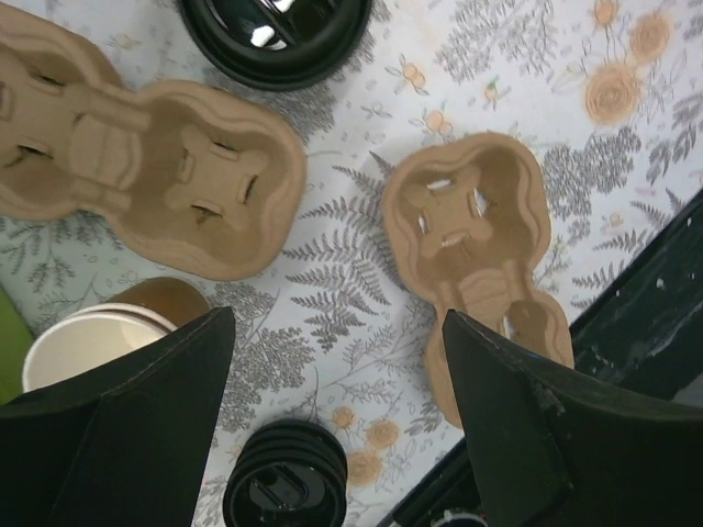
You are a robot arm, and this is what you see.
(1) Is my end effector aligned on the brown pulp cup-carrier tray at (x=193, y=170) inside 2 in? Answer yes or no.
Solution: no
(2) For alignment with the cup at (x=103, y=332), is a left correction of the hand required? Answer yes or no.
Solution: yes
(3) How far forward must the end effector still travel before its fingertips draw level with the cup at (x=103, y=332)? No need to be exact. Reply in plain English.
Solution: The cup at (x=103, y=332) lies ahead of the gripper tips, along the gripper axis, by 3 cm.
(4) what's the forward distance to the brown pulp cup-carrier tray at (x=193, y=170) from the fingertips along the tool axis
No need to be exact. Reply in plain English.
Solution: Depth-wise, along the approach, the brown pulp cup-carrier tray at (x=193, y=170) lies in front of the fingers by 14 cm.
